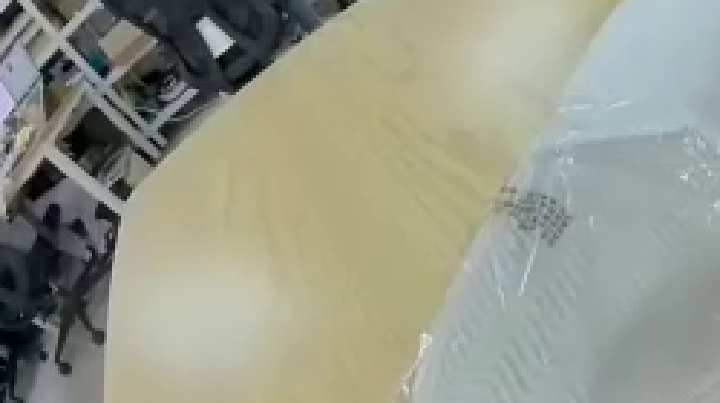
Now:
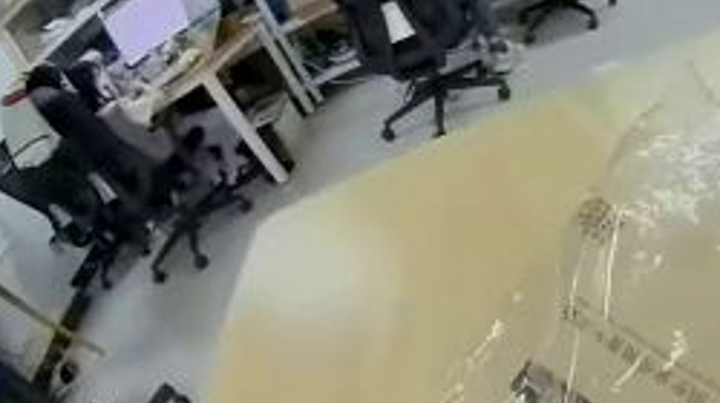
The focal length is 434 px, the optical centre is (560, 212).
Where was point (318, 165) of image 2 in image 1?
hidden
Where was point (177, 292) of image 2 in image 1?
[85, 378]
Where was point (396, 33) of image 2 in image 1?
[216, 47]
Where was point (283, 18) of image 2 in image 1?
[105, 71]
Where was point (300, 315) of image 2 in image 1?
[165, 231]
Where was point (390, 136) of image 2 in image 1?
hidden
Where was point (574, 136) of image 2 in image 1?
[339, 45]
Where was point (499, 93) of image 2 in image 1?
hidden
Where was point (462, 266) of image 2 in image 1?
[267, 146]
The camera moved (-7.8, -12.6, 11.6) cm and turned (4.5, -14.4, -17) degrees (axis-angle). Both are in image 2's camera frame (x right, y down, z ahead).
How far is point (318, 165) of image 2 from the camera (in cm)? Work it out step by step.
Same point in image 1: hidden, so can't triangulate
Depth: about 218.2 cm
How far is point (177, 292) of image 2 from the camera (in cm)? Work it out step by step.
Same point in image 1: (85, 378)
Lens distortion: too large to triangulate
Depth: about 172.9 cm
